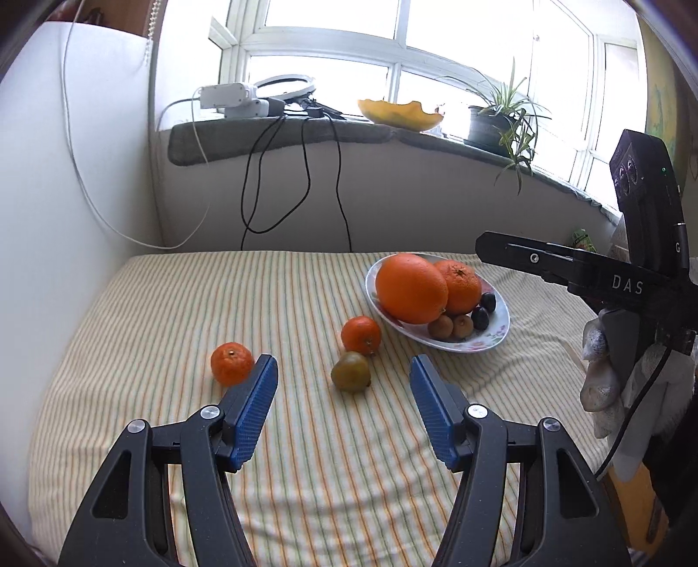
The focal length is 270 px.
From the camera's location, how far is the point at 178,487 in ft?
0.397

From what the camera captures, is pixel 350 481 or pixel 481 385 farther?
pixel 481 385

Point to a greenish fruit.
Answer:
(350, 371)

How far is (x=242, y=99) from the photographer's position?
37.1 cm

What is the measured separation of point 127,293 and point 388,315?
331 millimetres

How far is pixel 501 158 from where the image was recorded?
49.4cm

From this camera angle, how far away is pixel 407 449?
0.174 m

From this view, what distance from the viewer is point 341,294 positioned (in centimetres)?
32.7

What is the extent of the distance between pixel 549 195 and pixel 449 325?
649 millimetres

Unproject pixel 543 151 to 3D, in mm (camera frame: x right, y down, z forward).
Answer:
(1326, -916, 1233)

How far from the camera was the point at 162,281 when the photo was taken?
0.985 feet

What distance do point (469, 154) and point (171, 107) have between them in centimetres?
63.9

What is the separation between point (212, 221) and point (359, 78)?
103.3 cm

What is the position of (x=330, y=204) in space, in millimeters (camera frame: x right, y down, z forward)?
(-26, -165, 500)

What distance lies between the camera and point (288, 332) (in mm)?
265

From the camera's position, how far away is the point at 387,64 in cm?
89.6

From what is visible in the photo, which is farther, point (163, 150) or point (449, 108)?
point (449, 108)

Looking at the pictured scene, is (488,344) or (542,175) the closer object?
(488,344)

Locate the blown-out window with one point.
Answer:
[391, 39]
